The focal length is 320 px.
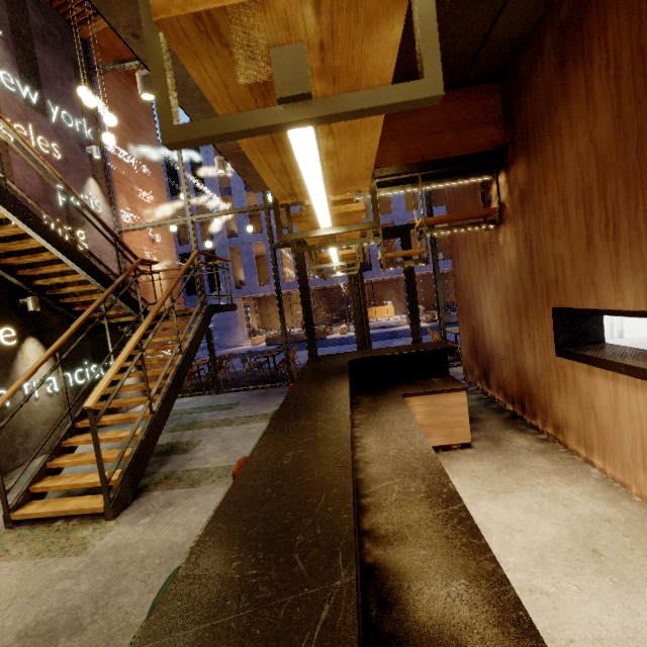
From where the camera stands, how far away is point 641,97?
2352 millimetres

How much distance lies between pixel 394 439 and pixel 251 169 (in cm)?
527

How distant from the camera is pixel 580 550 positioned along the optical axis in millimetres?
2375

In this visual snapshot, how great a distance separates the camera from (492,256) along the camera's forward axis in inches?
195

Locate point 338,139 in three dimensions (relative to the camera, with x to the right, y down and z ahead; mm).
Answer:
(47, -590, 1034)

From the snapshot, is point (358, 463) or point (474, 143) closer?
point (358, 463)

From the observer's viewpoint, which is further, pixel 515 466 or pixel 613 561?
pixel 515 466

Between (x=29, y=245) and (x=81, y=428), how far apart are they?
116 inches

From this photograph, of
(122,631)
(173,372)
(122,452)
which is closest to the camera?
(122,631)

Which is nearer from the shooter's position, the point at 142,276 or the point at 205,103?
the point at 205,103

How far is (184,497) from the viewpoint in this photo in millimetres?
3777

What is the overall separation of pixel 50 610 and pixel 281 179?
3.56 m

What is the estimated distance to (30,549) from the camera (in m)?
3.21

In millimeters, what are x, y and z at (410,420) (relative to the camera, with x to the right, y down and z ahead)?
(852, 941, 3152)

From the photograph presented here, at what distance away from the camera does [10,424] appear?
5309 mm

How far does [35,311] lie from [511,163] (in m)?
8.15

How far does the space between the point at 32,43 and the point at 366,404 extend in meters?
9.75

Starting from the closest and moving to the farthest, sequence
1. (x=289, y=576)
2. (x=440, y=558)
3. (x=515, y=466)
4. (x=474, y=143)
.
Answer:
1. (x=289, y=576)
2. (x=440, y=558)
3. (x=515, y=466)
4. (x=474, y=143)

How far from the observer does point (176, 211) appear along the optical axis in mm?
27734

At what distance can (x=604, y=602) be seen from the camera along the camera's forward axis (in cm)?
199

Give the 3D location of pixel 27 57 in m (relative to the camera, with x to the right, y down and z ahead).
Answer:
(-5.93, -5.35, 6.49)

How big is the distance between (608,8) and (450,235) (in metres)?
4.25

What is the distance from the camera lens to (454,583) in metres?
1.37
